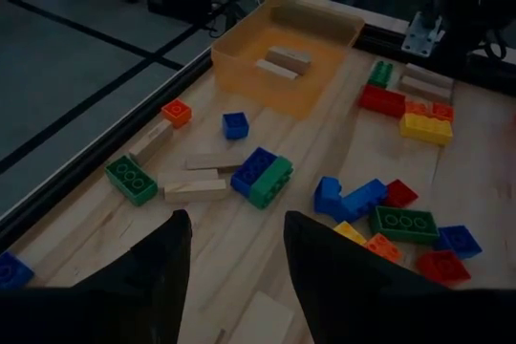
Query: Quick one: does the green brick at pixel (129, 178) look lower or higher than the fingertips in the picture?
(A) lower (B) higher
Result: (B)
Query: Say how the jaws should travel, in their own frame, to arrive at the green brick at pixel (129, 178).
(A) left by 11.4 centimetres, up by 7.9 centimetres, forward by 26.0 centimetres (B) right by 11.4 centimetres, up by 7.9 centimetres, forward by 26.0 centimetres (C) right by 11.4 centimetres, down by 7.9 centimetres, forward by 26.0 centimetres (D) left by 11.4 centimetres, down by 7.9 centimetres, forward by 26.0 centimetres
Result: (D)
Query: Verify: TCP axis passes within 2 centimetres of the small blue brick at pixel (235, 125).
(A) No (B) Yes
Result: (A)
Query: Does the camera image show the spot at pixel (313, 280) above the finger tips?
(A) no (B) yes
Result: (A)
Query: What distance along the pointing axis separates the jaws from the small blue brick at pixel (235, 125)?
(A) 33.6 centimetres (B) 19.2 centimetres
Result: (A)
